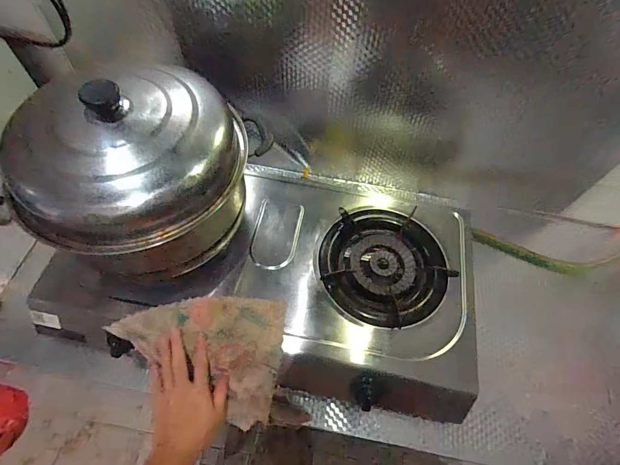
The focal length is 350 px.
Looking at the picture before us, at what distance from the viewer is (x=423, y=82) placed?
83.2 cm

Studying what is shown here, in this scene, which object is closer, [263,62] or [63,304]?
[63,304]

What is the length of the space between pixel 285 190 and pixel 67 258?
1.281 ft

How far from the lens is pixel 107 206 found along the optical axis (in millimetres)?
380

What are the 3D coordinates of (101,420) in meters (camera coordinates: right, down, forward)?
(-0.705, 0.634, 1.192)

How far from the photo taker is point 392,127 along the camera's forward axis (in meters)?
0.910

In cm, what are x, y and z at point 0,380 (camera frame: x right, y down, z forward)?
(-102.7, 49.2, 117.2)

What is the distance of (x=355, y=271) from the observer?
0.620 m

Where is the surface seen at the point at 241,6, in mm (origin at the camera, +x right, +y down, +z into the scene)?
(-139, -456, 712)

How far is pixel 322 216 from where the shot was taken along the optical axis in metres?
0.669

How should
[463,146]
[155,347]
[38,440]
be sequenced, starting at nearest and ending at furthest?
[155,347]
[463,146]
[38,440]

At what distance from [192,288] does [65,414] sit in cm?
96.7

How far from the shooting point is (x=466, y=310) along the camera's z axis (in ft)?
1.984

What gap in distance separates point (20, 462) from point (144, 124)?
1.319m

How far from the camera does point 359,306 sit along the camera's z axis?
0.595 metres

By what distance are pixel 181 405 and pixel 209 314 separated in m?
0.132

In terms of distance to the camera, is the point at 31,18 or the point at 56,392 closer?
the point at 31,18

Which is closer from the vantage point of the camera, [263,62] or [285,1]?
[285,1]

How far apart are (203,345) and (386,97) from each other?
2.320ft

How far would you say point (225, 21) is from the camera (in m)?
0.732

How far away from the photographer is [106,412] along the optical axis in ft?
3.944

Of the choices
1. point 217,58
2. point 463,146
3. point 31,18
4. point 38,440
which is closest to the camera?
point 31,18

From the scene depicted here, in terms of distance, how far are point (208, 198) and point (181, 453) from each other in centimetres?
33.3
